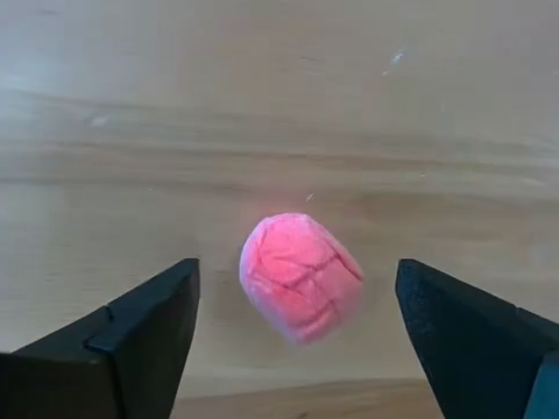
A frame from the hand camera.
How far must the end effector travel sideways and vertically to aim directly at the small pinkish rough ball near 301,272?
0.3 centimeters left, then 1.3 centimeters up
Find the distance between the small pinkish rough ball near 301,272 and the camera.
1: 8.6 centimeters 2: 4.3 centimeters 3: 17.2 centimeters 4: 34.6 centimeters
1
